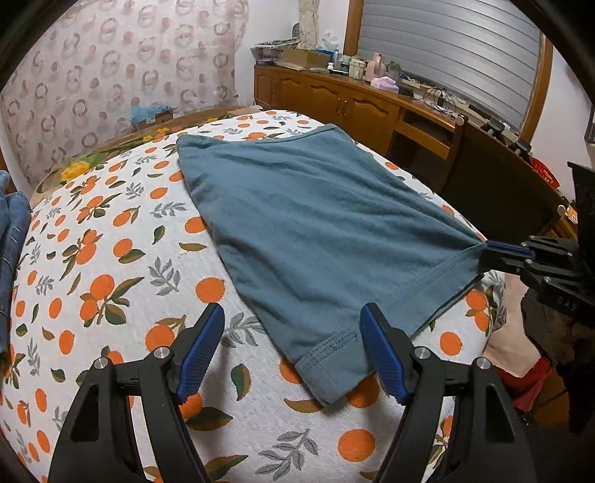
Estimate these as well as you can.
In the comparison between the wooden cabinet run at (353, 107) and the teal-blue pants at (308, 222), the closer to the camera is the teal-blue pants.
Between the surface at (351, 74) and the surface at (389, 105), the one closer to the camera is the surface at (389, 105).
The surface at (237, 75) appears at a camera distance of 62.1 in.
